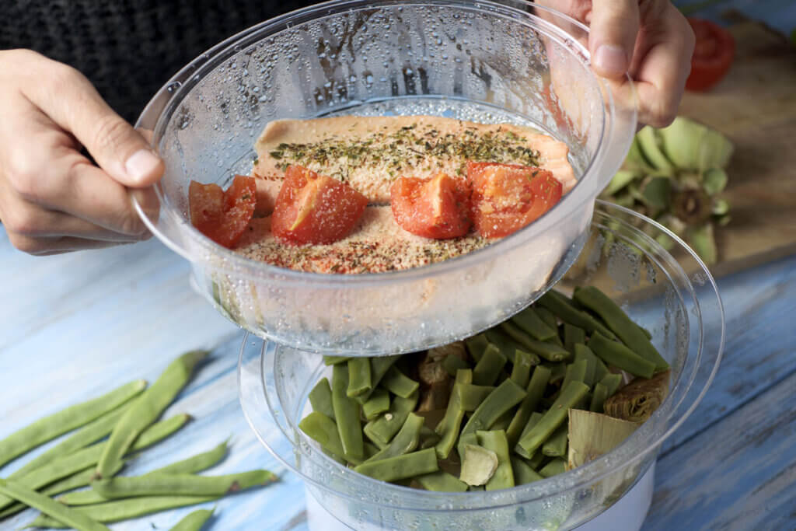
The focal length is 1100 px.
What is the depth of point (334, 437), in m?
0.547
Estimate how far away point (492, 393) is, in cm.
53.5
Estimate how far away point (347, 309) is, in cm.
44.7
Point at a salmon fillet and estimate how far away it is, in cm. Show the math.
Position in the image: (399, 150)
Edges: (256, 150), (566, 150)
Size in pixels = 566 - 256 = 310 px
Real size ≈ 15.0 cm
Distance = focal length · real size / size in pixels = 1100 · 15.0 / 310 = 53.2 cm
